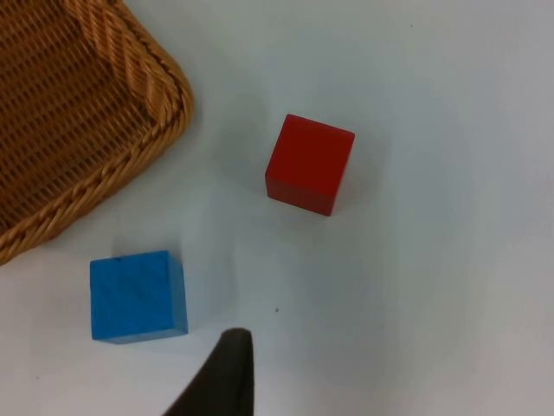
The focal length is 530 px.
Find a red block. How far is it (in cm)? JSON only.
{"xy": [308, 160], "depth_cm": 35.4}
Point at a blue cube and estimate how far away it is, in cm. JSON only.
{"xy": [137, 290], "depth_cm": 32.9}
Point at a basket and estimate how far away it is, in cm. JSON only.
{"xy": [97, 100], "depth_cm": 40.9}
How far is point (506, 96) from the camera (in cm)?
42.0
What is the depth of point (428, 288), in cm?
37.8
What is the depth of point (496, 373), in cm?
36.1
